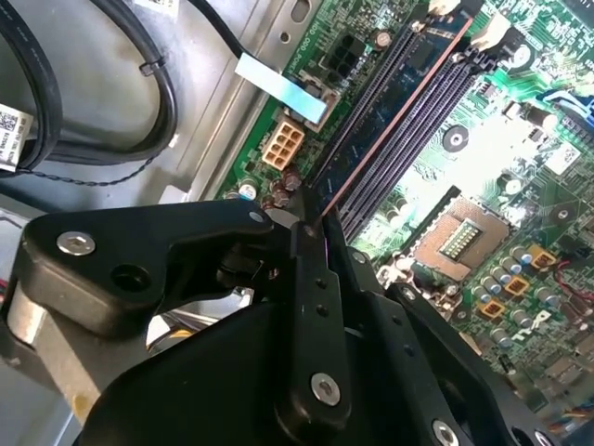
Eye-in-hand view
(1) I'd like the distance from the camera to the point at (483,401). Give it in inches. A rough figure will do.
Solution: 3
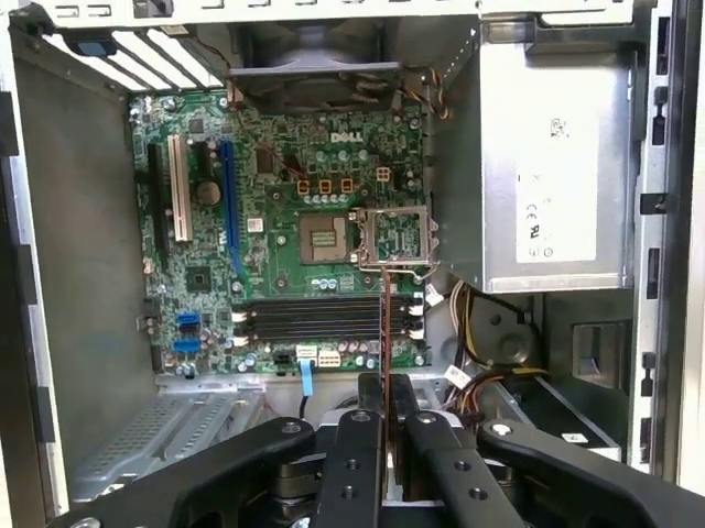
(2) I'd like the distance from the camera to the point at (462,142). Give it in inches. A rough figure will do.
Solution: 10
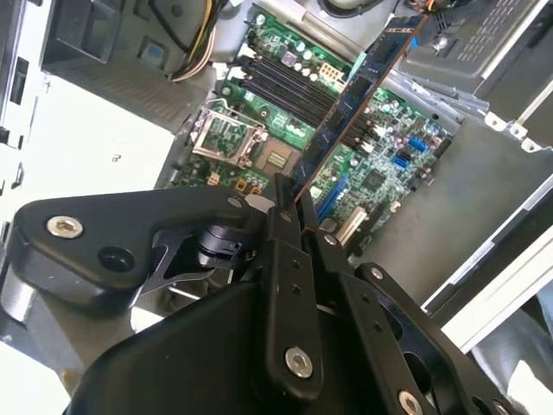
(3) I'd like the distance from the camera to the ram at (354,96). Give it in inches. A rough figure will do.
Solution: 6
